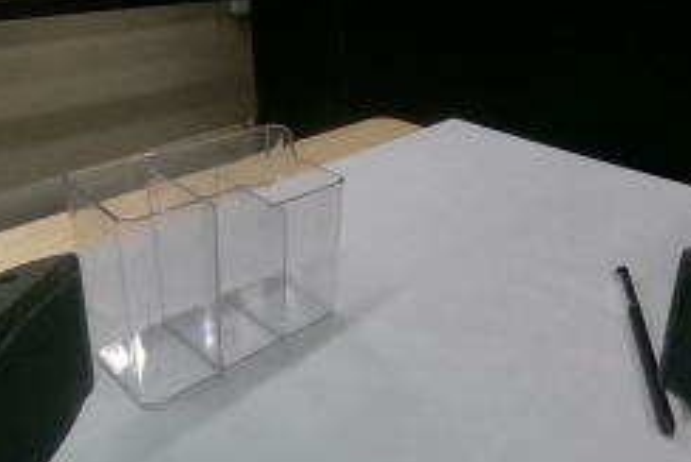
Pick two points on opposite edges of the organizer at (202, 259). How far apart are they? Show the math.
Actual size ≈ 11.5 cm
Edges: (181, 140), (245, 355)
Size in pixels = sqrt((245 - 181)^2 + (355 - 140)^2) = 224 px
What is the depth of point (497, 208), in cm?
50.0
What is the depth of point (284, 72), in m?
1.498
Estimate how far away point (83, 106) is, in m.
1.583
